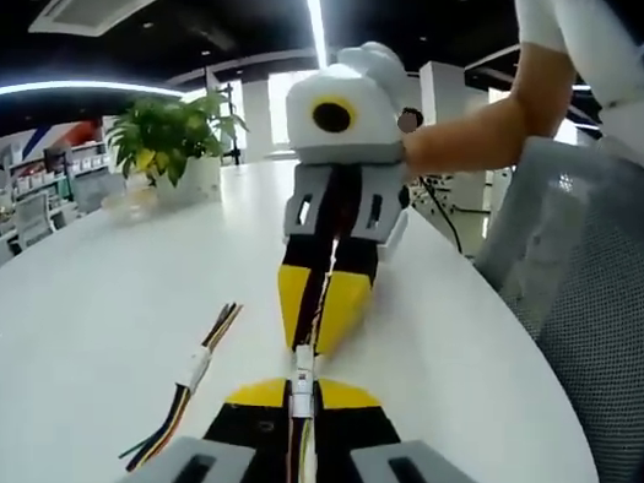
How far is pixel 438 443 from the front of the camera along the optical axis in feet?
0.30

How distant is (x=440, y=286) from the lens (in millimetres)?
229

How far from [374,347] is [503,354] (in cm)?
9.9

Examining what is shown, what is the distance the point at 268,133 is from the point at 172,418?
572.8cm

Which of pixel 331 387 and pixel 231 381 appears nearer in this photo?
pixel 331 387

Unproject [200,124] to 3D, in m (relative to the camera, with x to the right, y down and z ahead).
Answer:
(-0.290, -0.293, 0.538)

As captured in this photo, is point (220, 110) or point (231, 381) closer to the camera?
point (231, 381)

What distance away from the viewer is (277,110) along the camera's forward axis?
502.4cm

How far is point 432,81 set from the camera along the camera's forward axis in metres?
3.96

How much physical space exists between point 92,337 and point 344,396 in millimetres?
228

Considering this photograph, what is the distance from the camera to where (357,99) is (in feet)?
0.42

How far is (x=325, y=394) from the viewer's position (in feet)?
0.30

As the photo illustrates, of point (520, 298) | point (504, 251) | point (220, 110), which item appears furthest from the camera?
point (220, 110)

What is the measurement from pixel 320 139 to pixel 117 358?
218 mm

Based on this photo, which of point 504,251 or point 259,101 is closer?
point 504,251

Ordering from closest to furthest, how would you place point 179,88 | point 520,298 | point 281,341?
point 281,341 < point 520,298 < point 179,88

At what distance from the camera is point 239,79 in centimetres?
478.6

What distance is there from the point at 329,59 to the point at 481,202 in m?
3.96

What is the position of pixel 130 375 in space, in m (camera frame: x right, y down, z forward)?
(-0.133, 0.092, 0.126)

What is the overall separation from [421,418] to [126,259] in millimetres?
413

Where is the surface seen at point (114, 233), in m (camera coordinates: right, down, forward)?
(-0.468, -0.028, 0.450)

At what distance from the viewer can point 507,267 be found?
0.23m

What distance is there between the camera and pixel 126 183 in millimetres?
609
